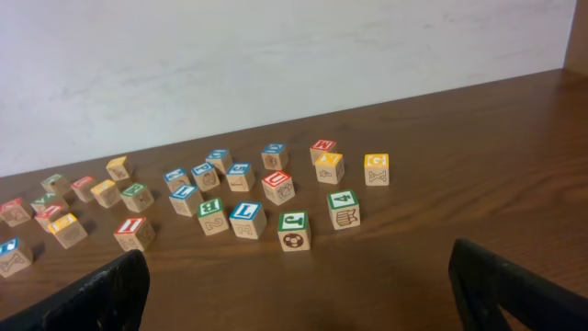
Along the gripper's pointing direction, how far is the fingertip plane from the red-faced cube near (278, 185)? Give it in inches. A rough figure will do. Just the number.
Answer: 10
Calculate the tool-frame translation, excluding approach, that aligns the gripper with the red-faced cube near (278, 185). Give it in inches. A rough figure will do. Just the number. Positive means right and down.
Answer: [-1, 4]
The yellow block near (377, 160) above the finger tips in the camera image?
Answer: yes
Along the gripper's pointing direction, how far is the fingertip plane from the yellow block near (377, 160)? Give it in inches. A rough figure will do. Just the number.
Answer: 11
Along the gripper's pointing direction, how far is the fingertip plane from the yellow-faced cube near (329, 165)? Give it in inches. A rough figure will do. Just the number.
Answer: 11
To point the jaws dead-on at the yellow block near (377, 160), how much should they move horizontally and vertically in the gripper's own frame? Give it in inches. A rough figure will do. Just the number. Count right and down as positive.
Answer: [4, 3]
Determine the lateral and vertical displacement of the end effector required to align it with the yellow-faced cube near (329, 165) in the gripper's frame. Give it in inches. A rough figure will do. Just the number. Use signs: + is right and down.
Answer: [2, 4]
